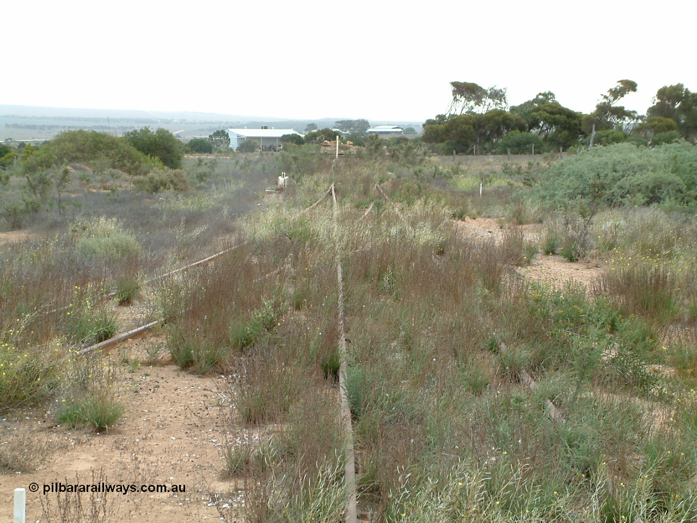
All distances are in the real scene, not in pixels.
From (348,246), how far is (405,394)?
19.9 feet

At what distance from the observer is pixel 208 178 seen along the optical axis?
3175 centimetres

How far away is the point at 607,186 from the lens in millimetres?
18578

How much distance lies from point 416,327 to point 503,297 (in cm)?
178

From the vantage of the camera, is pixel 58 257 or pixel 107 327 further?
pixel 58 257

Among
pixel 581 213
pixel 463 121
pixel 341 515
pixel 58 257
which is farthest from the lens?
pixel 463 121

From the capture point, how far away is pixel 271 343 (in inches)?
235

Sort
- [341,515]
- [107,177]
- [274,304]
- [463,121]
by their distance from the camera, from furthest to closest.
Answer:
[463,121], [107,177], [274,304], [341,515]

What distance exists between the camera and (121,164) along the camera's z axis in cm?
3444

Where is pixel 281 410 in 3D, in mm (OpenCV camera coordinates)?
(-512, 1133, 4430)

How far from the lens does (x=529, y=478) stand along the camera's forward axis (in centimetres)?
355

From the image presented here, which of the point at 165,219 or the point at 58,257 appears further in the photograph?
the point at 165,219

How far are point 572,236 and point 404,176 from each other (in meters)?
17.7

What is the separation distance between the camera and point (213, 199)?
71.6 feet

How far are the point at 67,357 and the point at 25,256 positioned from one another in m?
5.01

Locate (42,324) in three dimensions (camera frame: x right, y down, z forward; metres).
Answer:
(-3.21, 0.66, 6.10)

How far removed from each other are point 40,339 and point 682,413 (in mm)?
5897

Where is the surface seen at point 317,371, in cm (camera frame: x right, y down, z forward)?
(-30, 106, 561)

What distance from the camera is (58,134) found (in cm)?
3975

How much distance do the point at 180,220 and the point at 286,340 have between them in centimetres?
1064

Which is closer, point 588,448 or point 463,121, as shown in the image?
point 588,448

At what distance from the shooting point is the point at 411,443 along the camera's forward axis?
3852mm

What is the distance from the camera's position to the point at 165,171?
89.8ft
